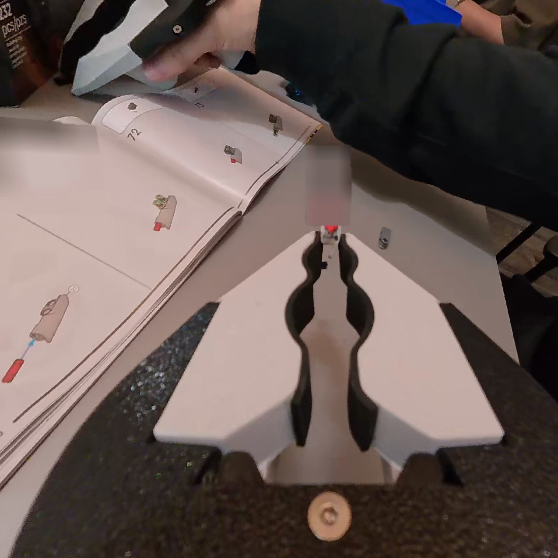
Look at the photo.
Looking at this photo, what's the depth of pixel <320, 29>? Answer: 10.3 in.
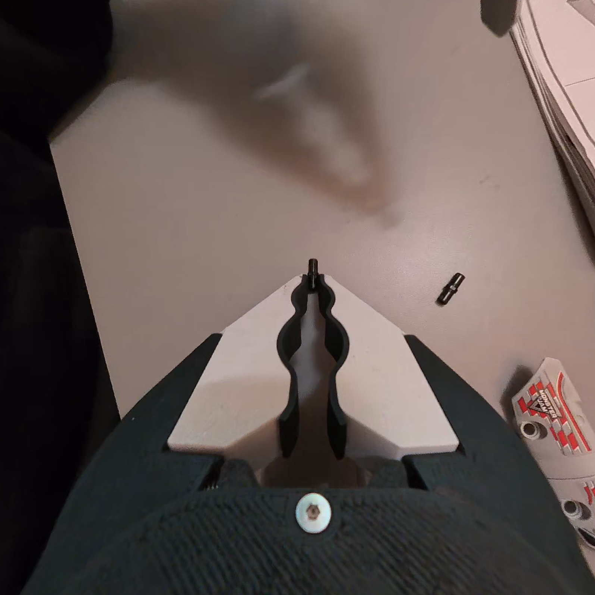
Looking at this photo, what's the depth of pixel <242, 282>? Answer: 6.5 in.
